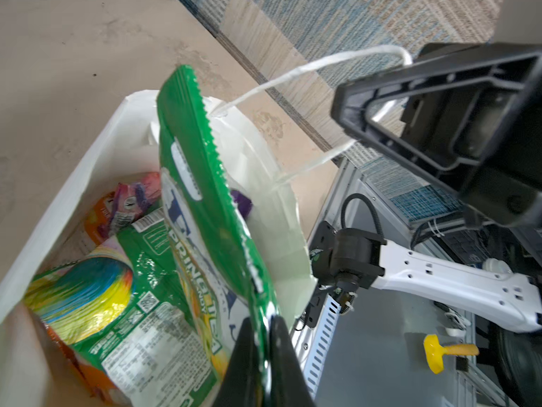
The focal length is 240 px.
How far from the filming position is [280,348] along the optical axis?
0.07 metres

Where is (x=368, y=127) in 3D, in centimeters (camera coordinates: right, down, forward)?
(4.8, -3.5, 11.7)

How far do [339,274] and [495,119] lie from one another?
0.991 ft

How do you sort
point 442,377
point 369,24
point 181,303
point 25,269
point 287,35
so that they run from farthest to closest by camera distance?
point 442,377, point 287,35, point 369,24, point 181,303, point 25,269

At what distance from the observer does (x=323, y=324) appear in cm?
46.4

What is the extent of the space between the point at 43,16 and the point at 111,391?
0.53 meters

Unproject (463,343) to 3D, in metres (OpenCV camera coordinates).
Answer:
(0.514, 0.348, 0.663)

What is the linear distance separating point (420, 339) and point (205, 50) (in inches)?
31.59

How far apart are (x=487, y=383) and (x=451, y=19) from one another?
0.79 meters

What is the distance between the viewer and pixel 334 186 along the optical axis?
60.3 centimetres

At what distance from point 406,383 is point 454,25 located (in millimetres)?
641

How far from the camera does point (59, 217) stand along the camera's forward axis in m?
0.12

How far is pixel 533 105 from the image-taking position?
0.363 ft

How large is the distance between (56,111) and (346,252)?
0.48 m

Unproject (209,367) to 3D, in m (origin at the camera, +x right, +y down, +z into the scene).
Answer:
(-0.049, 0.122, 0.191)

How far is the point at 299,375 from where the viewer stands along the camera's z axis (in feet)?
0.22

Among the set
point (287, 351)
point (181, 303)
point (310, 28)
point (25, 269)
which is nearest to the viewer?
point (287, 351)

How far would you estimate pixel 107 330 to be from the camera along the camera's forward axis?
17.5 cm

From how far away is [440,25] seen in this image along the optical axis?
388mm

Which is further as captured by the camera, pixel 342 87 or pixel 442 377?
pixel 442 377

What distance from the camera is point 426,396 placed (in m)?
0.54

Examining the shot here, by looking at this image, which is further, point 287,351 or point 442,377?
point 442,377

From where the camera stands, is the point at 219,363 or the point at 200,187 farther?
the point at 219,363
